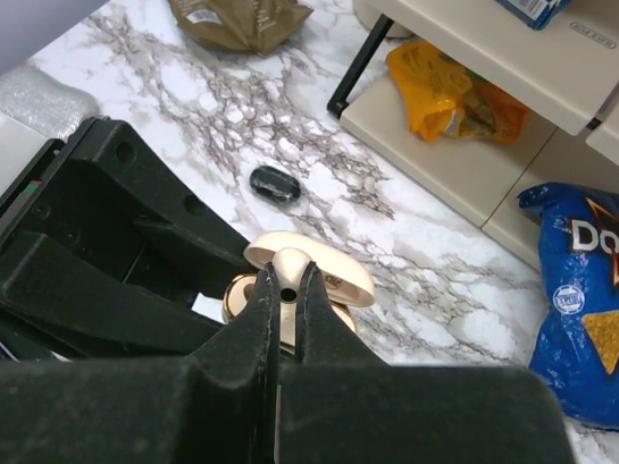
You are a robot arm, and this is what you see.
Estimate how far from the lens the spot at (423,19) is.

38.1 cm.

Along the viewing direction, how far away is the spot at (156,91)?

Looks like 61.9 cm.

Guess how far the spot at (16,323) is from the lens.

Approximately 15.1 cm.

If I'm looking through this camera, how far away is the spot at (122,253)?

The spot at (122,253) sits about 17.6 cm away.

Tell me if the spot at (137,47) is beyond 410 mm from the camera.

Yes.

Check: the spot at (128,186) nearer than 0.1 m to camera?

No.

